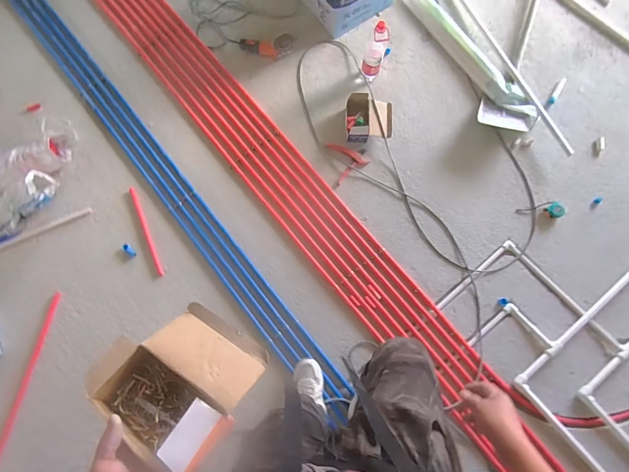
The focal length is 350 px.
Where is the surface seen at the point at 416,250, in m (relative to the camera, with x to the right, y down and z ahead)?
(0.440, 0.062, 1.514)

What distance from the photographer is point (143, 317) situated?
1.517 metres

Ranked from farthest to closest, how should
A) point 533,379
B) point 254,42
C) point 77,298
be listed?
point 254,42 > point 77,298 > point 533,379

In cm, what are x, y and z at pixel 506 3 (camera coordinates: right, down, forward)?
(96.6, -117.0, 176.5)

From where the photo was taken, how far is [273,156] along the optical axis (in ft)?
5.408

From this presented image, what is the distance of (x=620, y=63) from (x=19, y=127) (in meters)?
2.909

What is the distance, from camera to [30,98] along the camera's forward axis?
5.649ft

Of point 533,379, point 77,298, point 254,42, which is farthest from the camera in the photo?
point 254,42

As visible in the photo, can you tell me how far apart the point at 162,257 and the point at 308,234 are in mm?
655

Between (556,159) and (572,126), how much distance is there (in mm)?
191

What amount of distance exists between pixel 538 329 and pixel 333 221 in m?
0.938

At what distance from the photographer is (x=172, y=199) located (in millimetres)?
1593

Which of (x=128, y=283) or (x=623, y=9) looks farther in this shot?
(x=623, y=9)

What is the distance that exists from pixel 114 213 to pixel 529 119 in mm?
1902

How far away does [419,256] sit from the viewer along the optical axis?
1509 millimetres

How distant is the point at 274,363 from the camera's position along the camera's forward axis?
1443mm

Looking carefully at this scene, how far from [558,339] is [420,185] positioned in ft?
2.712

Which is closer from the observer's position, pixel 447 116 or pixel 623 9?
pixel 447 116

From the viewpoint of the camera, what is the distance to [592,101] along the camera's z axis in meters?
1.644

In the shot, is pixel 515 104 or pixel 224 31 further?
pixel 224 31

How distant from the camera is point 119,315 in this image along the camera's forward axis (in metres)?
1.520

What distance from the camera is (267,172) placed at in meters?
1.615

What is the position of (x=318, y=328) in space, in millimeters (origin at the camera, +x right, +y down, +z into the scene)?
(15, 385, 1466)
